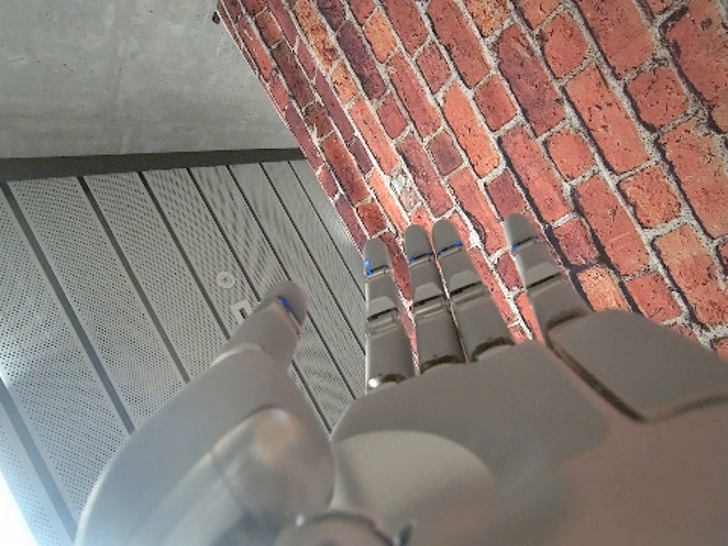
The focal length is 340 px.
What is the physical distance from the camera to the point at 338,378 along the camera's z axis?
163.3cm

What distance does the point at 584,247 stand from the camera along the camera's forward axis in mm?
627

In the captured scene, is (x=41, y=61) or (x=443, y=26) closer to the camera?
(x=443, y=26)

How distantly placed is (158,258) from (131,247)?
0.090 metres

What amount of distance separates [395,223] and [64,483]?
110.4 centimetres

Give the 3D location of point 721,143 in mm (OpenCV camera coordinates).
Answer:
(543, -181, 480)

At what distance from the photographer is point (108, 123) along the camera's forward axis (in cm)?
126.7

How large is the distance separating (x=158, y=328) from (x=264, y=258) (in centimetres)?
53.0

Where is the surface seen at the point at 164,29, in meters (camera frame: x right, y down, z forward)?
(-0.604, -0.683, 1.091)

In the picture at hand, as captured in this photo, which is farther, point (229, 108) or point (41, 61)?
point (229, 108)

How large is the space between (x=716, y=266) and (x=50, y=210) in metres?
1.765

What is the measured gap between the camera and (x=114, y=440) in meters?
1.057

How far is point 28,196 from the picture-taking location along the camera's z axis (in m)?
1.177

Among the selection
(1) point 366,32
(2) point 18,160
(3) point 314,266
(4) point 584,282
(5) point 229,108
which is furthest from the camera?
(3) point 314,266

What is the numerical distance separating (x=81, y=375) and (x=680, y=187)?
1.533 meters

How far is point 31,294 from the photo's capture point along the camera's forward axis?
1.082 metres

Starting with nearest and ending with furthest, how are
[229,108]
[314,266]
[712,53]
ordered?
[712,53]
[229,108]
[314,266]

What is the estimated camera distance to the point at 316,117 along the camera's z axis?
3.126 feet

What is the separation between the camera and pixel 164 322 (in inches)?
50.09

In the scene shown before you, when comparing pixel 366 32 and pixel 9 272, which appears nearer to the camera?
pixel 366 32

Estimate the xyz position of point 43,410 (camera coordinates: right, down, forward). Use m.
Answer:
(-0.889, 0.353, 0.996)

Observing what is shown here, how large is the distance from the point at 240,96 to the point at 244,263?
654 millimetres

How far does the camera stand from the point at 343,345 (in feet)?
5.660
